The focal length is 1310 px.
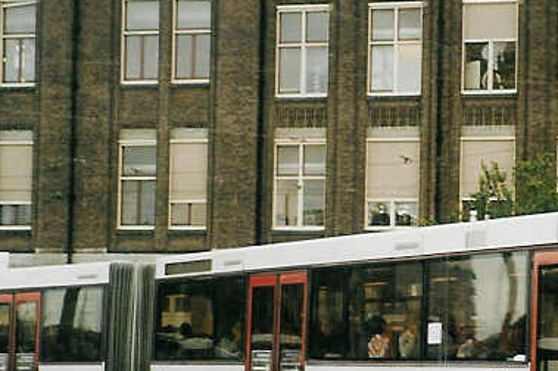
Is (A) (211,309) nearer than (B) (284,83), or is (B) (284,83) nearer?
(A) (211,309)

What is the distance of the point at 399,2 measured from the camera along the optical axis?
3084 centimetres

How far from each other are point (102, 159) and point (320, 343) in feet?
21.5

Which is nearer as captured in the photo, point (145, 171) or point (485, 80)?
point (145, 171)

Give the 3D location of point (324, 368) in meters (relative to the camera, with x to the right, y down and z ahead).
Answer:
(0.49, 1.98, 14.13)

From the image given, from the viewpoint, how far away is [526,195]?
87.5ft

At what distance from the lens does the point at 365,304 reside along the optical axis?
13739mm

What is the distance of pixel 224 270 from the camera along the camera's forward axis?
1596 centimetres

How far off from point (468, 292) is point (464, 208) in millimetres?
16550

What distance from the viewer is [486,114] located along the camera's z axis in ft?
101

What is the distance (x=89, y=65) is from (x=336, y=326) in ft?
21.6

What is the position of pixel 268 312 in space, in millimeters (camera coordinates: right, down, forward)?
(-119, 1467, 15124)

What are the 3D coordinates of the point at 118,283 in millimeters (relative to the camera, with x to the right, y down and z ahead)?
(-2103, 1291, 17412)

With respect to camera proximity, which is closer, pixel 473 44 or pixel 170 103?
pixel 170 103

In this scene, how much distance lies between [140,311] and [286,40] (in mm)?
13419

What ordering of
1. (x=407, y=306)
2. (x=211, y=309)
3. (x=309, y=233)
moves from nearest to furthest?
(x=407, y=306), (x=211, y=309), (x=309, y=233)

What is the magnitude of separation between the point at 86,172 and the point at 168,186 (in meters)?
3.71

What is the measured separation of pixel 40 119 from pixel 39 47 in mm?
871

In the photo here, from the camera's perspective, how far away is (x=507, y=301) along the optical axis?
11816 millimetres

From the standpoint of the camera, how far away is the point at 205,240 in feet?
62.8

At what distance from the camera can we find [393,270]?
13.3m

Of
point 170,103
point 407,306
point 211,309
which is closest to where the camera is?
point 407,306

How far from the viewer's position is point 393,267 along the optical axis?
13.3m
